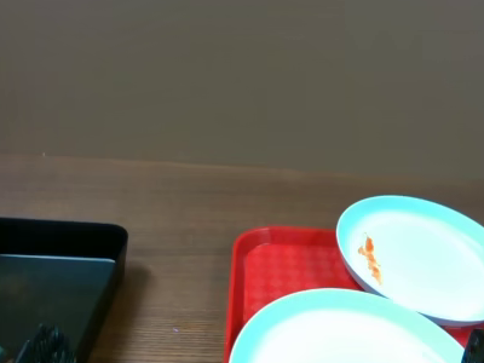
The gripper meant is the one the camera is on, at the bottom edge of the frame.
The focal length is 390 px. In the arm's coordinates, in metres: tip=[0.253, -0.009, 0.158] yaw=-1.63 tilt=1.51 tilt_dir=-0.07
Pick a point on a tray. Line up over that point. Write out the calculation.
Tray: at (257, 266)
Spot straight below the gripper: below the image
Error right in the image ≈ 0.006 m
Error up in the image ≈ 0.254 m
Image right, in the arm's axes = (cos(yaw), sin(yaw)) = (cos(-1.63), sin(-1.63)) = (-0.059, -0.998)
Image up, in the arm's axes = (-sin(yaw), cos(yaw)) = (0.998, -0.059)
Move = error right × image right + error up × image up = 0.006 × (-0.059, -0.998) + 0.254 × (0.998, -0.059) = (0.253, -0.021) m
New position = tip + move = (0.253, -0.009) + (0.253, -0.021) = (0.506, -0.030) m
Distance to move = √(0.253² + (-0.021)²) = 0.254 m
Already lined up (within 0.02 m)? 0.254 ≥ 0.02, so no
